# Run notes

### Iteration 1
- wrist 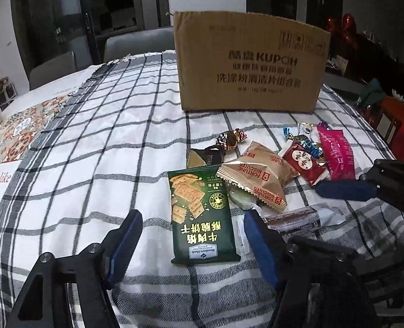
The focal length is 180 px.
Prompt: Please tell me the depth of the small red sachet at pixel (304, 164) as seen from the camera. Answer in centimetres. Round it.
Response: 17cm


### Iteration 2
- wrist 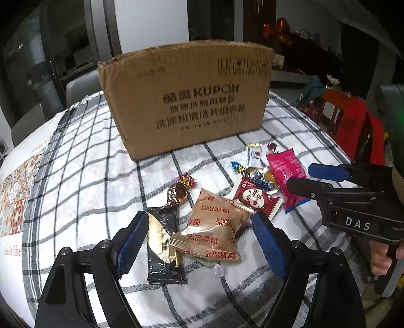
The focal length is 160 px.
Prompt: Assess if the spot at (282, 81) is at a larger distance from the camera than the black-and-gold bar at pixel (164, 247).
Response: Yes

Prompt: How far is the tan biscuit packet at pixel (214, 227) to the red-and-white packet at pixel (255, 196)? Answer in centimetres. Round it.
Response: 6cm

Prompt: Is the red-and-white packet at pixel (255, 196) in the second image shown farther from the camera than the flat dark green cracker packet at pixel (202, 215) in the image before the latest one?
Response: Yes


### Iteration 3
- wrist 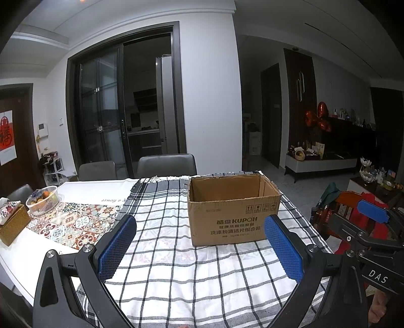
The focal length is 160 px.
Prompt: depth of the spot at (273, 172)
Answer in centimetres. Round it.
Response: 265cm

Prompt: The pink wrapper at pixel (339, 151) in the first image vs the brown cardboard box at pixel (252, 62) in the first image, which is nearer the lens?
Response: The pink wrapper

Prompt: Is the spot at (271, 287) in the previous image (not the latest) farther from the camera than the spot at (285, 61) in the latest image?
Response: No

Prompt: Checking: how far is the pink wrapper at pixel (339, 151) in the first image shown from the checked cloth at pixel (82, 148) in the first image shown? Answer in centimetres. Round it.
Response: 34cm

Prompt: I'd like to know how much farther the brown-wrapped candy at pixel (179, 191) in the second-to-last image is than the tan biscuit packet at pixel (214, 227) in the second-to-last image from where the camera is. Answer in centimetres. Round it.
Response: 4cm

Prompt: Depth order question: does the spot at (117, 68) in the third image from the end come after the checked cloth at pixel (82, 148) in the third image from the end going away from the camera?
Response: Yes

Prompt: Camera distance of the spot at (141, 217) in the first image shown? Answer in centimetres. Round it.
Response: 11cm

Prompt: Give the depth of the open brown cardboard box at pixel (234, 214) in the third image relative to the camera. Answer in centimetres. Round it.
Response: 35cm

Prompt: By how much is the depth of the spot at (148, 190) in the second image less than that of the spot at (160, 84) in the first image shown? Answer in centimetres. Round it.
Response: 16cm

